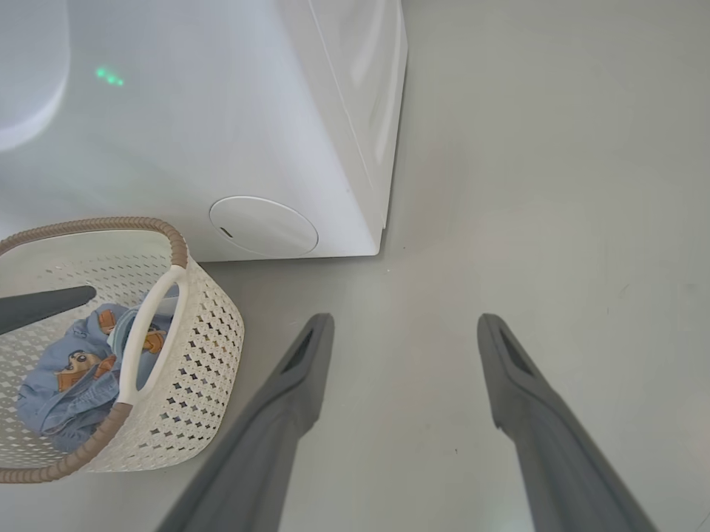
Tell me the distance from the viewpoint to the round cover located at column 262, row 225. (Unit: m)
0.377 m

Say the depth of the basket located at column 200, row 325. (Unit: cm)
32.7 cm

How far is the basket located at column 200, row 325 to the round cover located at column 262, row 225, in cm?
11.2 cm

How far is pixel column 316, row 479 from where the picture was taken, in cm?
32.7 cm

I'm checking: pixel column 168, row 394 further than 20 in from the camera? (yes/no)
no

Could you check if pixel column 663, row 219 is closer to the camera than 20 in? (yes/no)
yes

